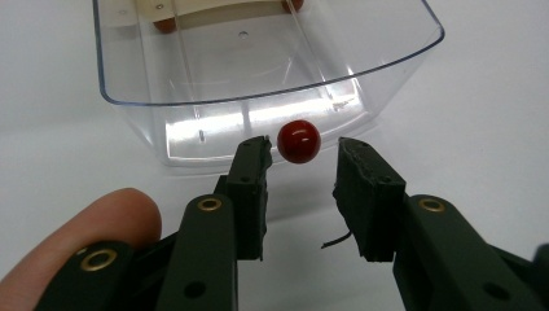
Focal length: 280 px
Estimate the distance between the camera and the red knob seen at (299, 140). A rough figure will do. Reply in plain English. It's about 4 inches away.
